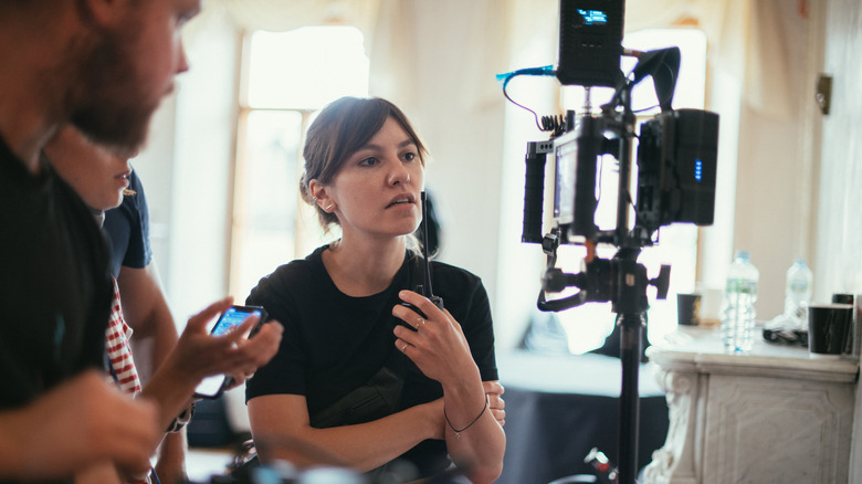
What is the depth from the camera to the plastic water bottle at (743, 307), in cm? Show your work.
Edge pixels: (745, 250), (735, 352)
Real span parallel to the image plane ~ 37.3 cm
Span in the image = sqrt((745 - 735)**2 + (352 - 250)**2) = 102 px
Focal length ~ 690 px
Distance from the camera = focal length * real span / span in the image = 690 * 37.3 / 102 = 252.3 cm
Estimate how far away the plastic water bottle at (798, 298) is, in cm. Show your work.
Edge pixels: (801, 258), (796, 328)
Real span parallel to the image plane ~ 31.5 cm
Span in the image = sqrt((801 - 796)**2 + (328 - 258)**2) = 70 px
Distance from the camera = focal length * real span / span in the image = 690 * 31.5 / 70 = 310.5 cm
